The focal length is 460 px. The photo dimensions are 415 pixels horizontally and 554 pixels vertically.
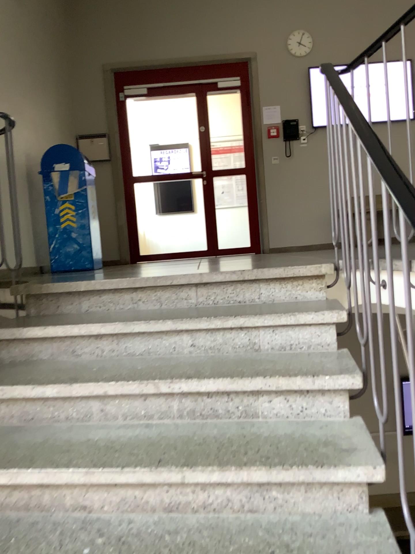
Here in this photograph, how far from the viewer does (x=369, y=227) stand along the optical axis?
4.20ft

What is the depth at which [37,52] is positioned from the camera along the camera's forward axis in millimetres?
4254

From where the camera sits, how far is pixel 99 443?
1.49m

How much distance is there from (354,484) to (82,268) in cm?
307

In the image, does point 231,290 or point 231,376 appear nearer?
point 231,376

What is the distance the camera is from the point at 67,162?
3.96 metres

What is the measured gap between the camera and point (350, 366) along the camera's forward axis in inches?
64.1

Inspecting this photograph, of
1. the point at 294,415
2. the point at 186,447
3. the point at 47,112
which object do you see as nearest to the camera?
the point at 186,447

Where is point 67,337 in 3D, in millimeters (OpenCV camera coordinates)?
(-624, 298, 2051)

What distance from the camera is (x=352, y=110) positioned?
148 cm

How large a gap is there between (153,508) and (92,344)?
836mm

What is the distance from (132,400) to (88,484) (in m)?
0.34

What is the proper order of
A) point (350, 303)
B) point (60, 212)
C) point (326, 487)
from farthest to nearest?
point (60, 212)
point (350, 303)
point (326, 487)

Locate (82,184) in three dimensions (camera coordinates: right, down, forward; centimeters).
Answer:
(-107, -75, 393)

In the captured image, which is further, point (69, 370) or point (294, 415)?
point (69, 370)

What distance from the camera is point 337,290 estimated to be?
2.08 meters

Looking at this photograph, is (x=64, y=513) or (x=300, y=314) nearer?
(x=64, y=513)

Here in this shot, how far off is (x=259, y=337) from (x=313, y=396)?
369mm

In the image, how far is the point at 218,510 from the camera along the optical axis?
132 centimetres

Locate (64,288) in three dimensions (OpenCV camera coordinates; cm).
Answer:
(-77, 9, 249)

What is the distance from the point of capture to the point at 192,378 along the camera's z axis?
1.69m

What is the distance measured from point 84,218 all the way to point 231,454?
9.75ft

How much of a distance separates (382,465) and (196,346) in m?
0.83
